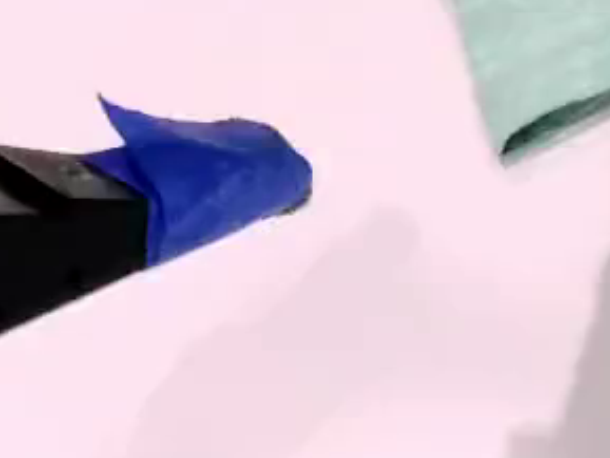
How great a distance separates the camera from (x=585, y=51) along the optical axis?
0.157m

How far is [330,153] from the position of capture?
0.639 ft

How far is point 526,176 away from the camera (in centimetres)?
16.4

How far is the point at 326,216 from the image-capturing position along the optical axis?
193 millimetres

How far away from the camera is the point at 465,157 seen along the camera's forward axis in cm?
17.3

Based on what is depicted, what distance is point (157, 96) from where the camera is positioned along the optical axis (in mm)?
231

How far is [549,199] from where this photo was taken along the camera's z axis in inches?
6.31

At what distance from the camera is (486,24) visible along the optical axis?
0.172 meters
